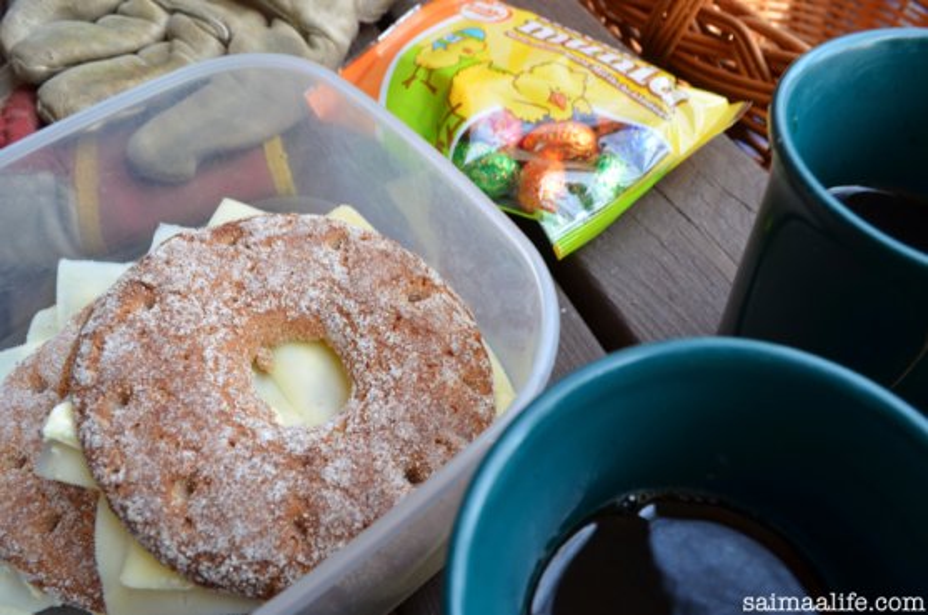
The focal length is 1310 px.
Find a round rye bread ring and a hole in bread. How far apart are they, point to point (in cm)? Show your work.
Round rye bread ring: pixel (219, 419), depth: about 33.6 cm
Hole in bread: pixel (300, 382), depth: about 36.6 cm
Offset across the image: about 1.9 cm
Depth offset = 36.6 - 33.6 = 3.0 cm
Distance = sqrt(offset across the image^2 + depth offset^2) = sqrt(1.9^2 + 3.0^2) = 3.6 cm
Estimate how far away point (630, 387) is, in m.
0.26
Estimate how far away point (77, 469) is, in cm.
33.9
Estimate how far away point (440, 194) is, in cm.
39.9
